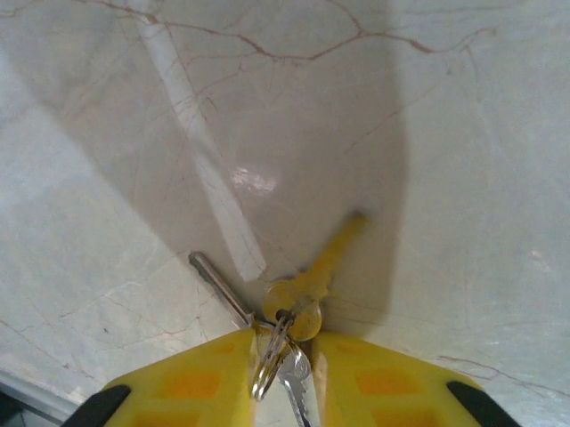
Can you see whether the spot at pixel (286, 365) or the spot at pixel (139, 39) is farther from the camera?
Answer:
spot at pixel (286, 365)
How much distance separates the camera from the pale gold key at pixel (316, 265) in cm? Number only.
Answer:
8.0
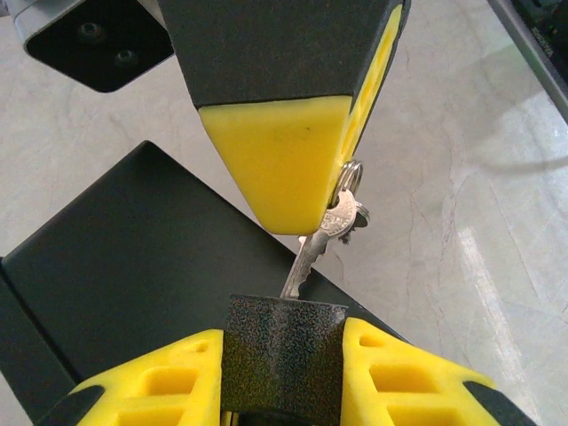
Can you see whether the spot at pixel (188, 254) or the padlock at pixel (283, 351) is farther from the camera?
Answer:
spot at pixel (188, 254)
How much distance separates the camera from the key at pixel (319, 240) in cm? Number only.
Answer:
10.6
